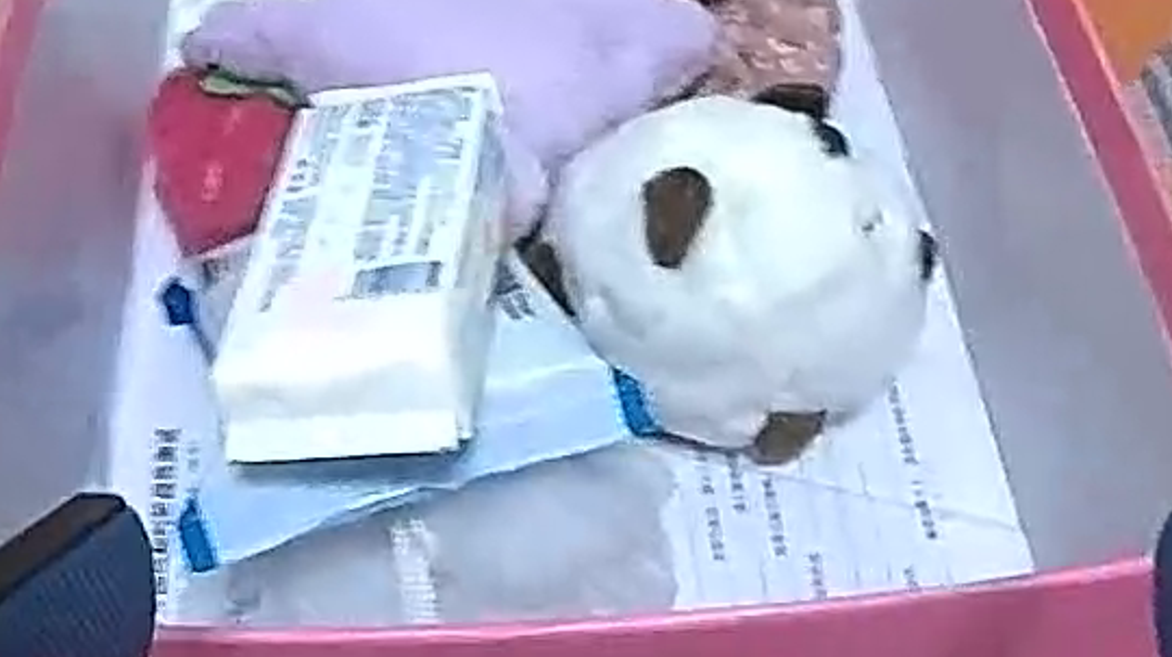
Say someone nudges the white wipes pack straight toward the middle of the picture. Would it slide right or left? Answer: right
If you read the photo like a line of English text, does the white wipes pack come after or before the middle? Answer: before
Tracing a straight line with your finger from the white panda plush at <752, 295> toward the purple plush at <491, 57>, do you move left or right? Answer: left
